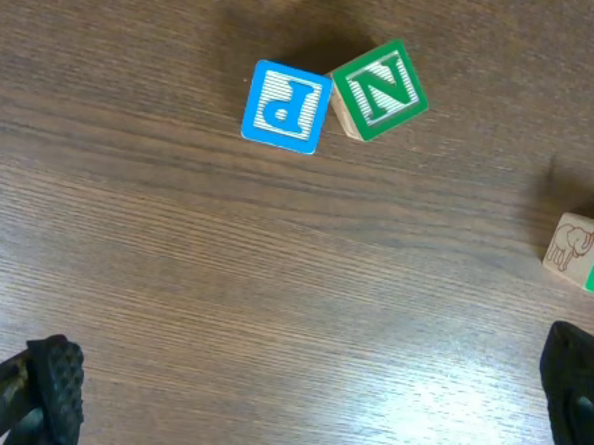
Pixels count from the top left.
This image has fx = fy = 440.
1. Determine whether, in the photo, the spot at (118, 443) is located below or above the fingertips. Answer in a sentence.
In the photo, the spot at (118, 443) is below the fingertips.
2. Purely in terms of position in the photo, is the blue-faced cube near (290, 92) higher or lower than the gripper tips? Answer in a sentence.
The blue-faced cube near (290, 92) is higher in the photo.
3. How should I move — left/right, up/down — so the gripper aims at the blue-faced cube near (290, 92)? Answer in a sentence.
0.1 in to the left and 1.4 in up should do it.
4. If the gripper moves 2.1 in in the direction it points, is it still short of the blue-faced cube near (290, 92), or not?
yes
